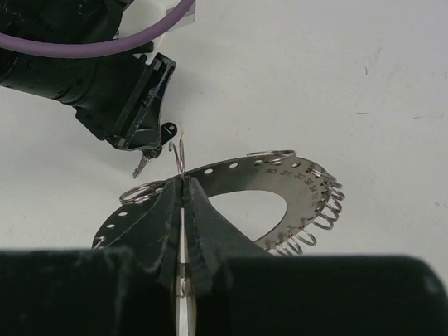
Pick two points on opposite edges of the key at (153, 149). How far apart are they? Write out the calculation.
Physical size ≈ 8.6 cm
Edge pixels: (132, 176), (173, 124)
Size in pixels = √((173 - 132)² + (176 - 124)²) = 66 px
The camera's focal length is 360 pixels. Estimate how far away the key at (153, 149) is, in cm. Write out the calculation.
Depth = focal length × physical size / size in pixels = 360 × 8.6 / 66 = 46.9 cm
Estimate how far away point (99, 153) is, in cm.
45.7
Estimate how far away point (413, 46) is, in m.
0.497
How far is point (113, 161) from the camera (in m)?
0.450
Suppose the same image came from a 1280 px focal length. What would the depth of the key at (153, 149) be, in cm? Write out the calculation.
Depth = focal length × physical size / size in pixels = 1280 × 8.6 / 66 = 166.8 cm
